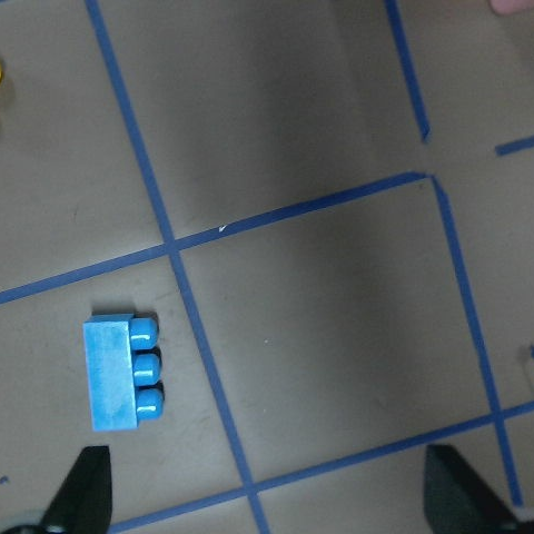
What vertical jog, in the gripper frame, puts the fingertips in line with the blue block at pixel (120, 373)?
It's 2.3 inches down in the gripper's frame.
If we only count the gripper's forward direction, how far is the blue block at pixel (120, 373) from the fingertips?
Around 10.4 inches forward.
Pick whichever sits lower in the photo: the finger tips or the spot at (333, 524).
In the photo, the spot at (333, 524) appears lower than the finger tips.
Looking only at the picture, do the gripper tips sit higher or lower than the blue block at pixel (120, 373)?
The gripper tips are lower in the picture.
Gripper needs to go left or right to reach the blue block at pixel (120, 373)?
Easy: left.
